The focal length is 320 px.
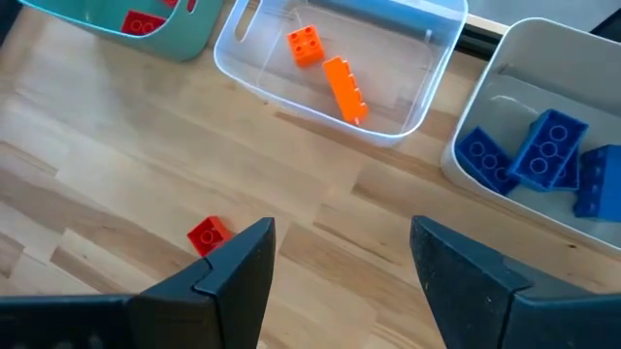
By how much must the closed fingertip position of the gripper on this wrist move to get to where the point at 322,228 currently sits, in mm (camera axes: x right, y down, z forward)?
(-4, 37, 224)

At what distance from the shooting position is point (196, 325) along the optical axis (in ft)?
0.17

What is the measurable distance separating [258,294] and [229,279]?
0.02 meters

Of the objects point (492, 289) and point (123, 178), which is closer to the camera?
point (492, 289)

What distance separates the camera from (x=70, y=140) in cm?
39.5

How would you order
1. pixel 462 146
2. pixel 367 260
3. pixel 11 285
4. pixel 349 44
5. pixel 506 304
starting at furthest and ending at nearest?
1. pixel 11 285
2. pixel 349 44
3. pixel 367 260
4. pixel 462 146
5. pixel 506 304

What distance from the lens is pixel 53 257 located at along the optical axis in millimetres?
376

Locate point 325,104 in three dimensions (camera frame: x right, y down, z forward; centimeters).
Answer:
(1.0, -8.0, 35.1)

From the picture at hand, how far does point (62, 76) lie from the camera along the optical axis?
41.0cm

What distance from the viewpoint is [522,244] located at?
30.2cm

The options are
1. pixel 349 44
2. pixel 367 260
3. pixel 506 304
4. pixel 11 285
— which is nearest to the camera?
pixel 506 304

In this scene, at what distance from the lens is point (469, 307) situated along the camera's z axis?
72mm

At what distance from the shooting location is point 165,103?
382 millimetres

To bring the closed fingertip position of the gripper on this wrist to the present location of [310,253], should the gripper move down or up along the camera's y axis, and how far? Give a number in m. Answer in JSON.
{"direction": "down", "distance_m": 0.063}

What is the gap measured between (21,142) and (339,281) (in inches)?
17.35

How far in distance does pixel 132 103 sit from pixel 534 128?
0.44 meters

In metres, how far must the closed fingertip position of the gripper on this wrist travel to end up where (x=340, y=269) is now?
0.23

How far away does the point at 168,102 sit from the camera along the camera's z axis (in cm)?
38.1

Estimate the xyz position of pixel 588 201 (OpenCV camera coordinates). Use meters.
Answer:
(0.242, 0.023, 0.278)

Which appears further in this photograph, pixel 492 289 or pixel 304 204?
pixel 304 204

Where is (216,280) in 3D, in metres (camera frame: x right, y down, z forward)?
(-0.020, 0.021, 0.064)

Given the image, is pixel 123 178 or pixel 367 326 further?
pixel 123 178

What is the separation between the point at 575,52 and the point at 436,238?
0.911 feet

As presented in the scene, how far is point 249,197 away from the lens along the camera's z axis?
1.146 feet

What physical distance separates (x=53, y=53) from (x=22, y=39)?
57 millimetres

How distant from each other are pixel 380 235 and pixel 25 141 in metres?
0.46

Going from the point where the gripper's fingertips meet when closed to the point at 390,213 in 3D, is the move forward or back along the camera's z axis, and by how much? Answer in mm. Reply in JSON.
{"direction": "forward", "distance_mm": 216}
